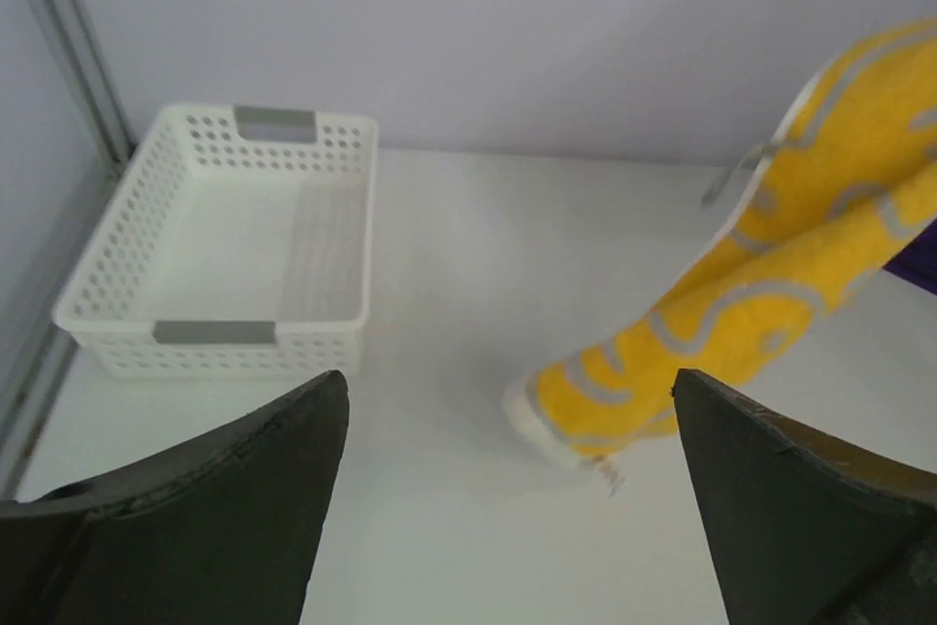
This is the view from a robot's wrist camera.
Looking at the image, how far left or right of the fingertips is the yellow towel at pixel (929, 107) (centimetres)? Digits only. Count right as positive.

21

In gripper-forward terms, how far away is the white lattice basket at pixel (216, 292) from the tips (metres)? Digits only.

0.26

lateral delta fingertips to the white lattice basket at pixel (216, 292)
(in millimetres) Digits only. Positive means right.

-269

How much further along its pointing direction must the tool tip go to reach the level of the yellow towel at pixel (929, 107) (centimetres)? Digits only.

17

